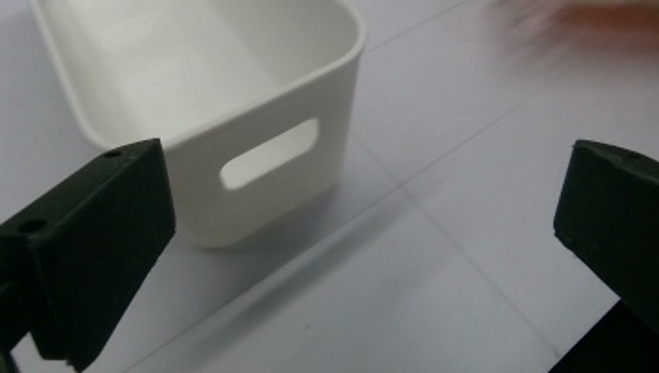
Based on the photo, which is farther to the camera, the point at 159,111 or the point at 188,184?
the point at 159,111

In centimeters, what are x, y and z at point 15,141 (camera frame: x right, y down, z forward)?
(-18.2, -2.6, 23.3)

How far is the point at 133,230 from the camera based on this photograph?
0.076 m

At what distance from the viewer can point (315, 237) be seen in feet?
0.654

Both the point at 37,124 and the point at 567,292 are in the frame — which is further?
the point at 37,124

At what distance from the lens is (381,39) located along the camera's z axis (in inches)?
10.66

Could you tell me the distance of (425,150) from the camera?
22.5cm

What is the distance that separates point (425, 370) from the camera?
0.168m

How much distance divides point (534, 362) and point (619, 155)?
12.9 cm

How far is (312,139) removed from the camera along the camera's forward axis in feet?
0.528

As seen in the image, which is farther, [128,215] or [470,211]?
[470,211]

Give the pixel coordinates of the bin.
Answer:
(263, 97)

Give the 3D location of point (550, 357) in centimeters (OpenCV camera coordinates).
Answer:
(9.8, 7.5, 17.0)

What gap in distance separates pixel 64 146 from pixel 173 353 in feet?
0.461

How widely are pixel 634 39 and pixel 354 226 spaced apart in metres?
0.247

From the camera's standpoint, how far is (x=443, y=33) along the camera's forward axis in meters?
0.273

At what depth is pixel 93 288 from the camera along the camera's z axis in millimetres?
65

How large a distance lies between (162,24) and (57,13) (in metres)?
0.062
